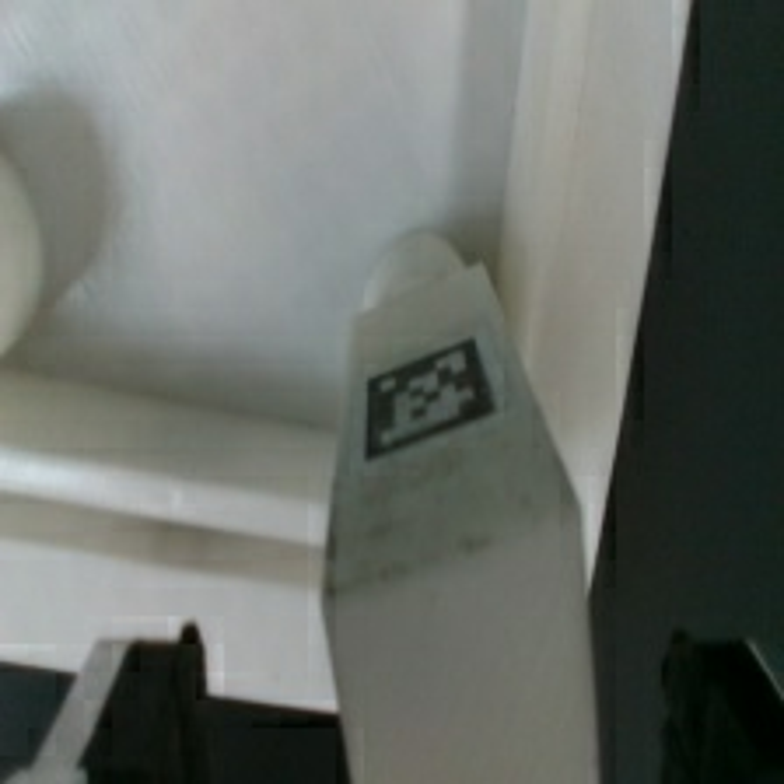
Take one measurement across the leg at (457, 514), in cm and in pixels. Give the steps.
True size ≈ 3.2 cm
Opposite edges: (331, 523), (579, 507)
Size in pixels = sqrt((579 - 331)^2 + (523 - 507)^2) = 249 px
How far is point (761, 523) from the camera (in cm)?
17.4
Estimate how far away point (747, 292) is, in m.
0.16
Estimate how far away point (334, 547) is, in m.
0.07
